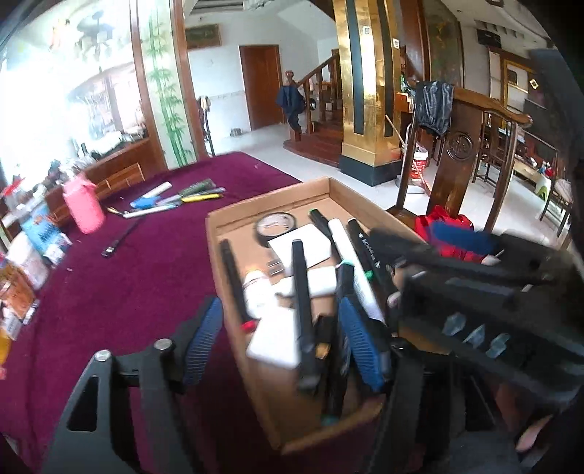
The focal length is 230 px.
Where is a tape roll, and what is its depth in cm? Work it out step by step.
Location: (274, 224)
Edge pixels: (256, 238), (291, 214)
Size in the image = √((291 - 256)² + (238 - 214)²) = 42 px
Real size ≈ 6.0 cm
Distance from the camera = focal length · real size / size in the image = 230 · 6.0 / 42 = 32.9 cm
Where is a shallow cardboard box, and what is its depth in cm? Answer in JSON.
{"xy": [288, 415], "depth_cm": 13.7}
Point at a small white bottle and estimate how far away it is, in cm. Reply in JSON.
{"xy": [258, 292], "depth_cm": 20.8}
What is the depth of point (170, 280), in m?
0.277
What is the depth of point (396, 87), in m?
1.528
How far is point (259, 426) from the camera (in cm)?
13.3
